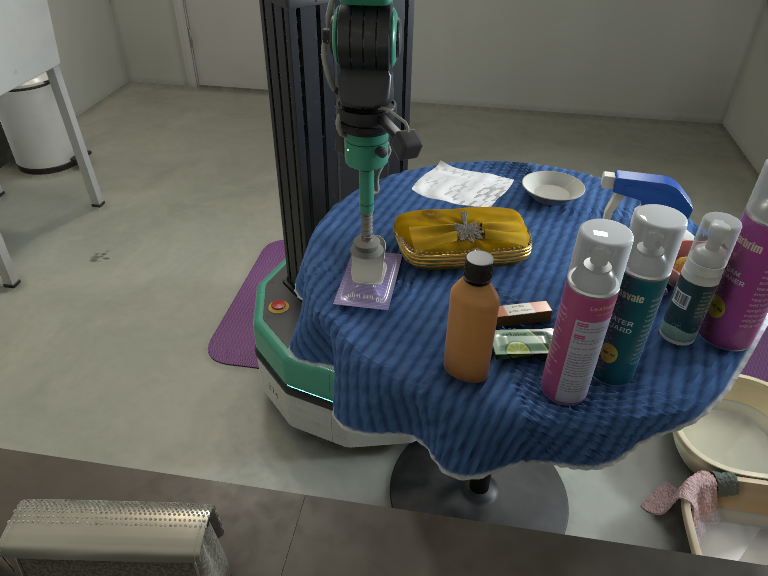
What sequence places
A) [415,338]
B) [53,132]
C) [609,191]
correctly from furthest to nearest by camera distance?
[53,132]
[609,191]
[415,338]

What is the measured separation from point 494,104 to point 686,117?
0.930 m

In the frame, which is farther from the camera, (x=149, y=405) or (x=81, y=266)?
(x=81, y=266)

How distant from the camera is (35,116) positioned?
2.324 meters

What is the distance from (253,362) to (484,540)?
41.08 inches

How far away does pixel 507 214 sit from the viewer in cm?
95.0

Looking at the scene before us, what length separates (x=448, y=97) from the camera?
3.108 meters

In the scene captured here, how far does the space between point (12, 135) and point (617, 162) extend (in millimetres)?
2455

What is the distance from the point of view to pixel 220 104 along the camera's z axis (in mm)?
3088

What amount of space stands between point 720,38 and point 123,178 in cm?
266.8

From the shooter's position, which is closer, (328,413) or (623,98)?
(328,413)

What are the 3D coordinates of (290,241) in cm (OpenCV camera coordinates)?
(-21.2, -10.5, 137.8)

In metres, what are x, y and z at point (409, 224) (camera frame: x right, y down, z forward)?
(0.038, -0.096, 0.917)

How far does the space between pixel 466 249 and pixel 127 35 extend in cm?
300.8

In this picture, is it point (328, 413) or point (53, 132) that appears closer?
point (328, 413)

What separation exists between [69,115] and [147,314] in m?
0.787

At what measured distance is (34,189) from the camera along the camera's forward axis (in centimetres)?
235.7

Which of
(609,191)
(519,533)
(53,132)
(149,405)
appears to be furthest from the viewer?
(53,132)

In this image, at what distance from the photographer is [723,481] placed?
1.216m

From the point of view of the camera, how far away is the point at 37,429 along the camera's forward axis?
1.433m

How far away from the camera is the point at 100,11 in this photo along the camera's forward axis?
3.033 meters

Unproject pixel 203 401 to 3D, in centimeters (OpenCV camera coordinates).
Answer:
(-44.7, 28.1, 150.9)

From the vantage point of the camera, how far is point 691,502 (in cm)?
117.3
